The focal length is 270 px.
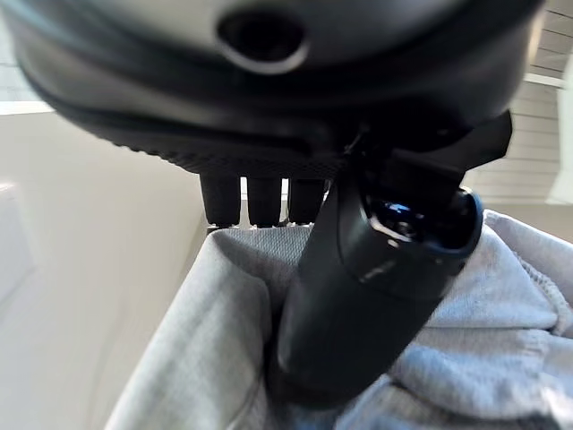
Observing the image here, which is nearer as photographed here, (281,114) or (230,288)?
(281,114)

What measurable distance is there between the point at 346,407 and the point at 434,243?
0.074 m

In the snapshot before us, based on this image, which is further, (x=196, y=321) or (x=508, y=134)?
(x=196, y=321)

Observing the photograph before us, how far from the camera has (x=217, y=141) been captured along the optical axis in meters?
0.066

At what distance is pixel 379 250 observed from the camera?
6.8 centimetres

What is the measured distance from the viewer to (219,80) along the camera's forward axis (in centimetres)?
5.0

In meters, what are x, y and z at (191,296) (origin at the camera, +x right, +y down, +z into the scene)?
(-0.040, 0.027, 0.101)

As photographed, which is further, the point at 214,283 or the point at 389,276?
the point at 214,283

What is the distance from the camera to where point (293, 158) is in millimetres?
73

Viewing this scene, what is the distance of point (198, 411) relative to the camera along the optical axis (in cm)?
9.1

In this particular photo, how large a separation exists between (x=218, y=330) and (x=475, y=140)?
0.098 m

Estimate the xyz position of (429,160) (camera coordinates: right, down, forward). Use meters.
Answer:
(0.032, -0.016, 0.067)

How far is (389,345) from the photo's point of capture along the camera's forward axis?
0.284 ft

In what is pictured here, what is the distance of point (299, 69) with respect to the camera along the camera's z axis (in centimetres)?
4.9

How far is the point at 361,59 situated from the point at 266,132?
0.080 ft

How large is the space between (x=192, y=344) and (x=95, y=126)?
72 mm

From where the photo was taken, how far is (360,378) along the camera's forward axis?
0.313ft

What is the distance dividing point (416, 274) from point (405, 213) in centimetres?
1.6

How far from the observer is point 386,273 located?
0.237 ft

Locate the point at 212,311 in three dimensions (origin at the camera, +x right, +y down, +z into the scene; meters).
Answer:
(-0.032, 0.031, 0.100)

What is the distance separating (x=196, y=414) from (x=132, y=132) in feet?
0.293
